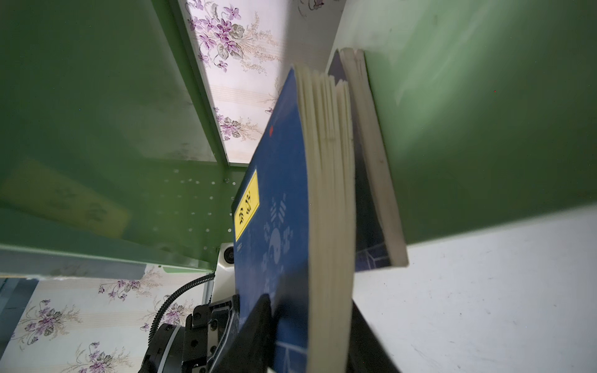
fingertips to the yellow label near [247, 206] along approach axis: 6 centimeters
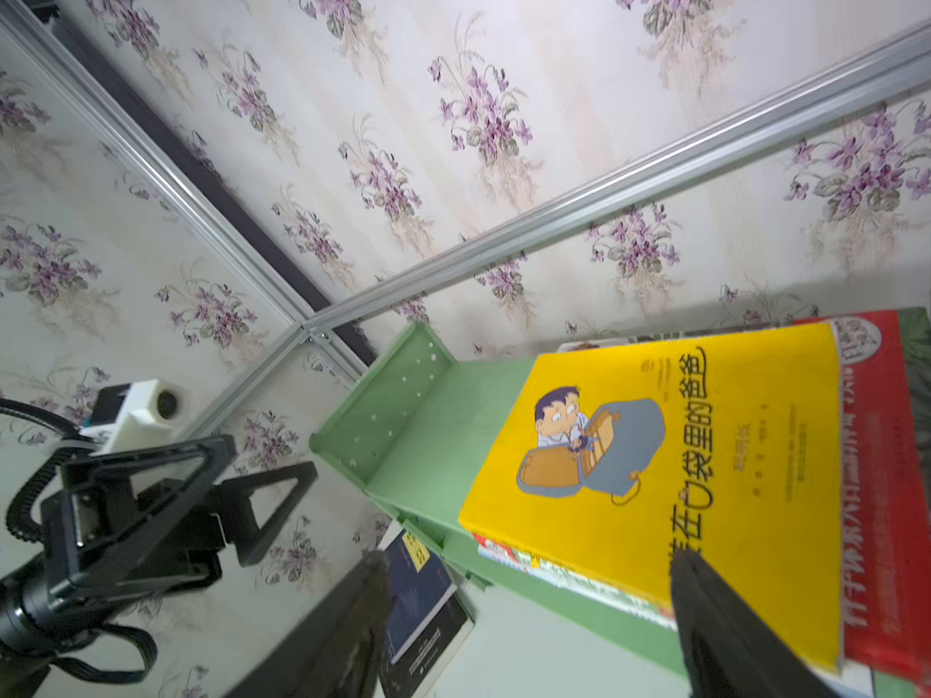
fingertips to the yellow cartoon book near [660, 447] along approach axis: 12 centimeters
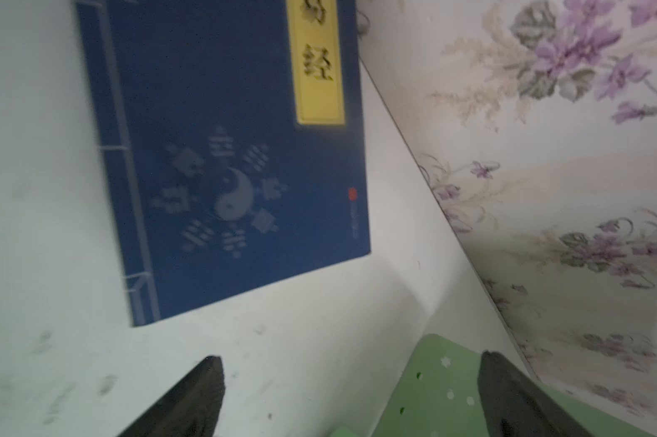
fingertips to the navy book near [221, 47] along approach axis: 9 centimeters
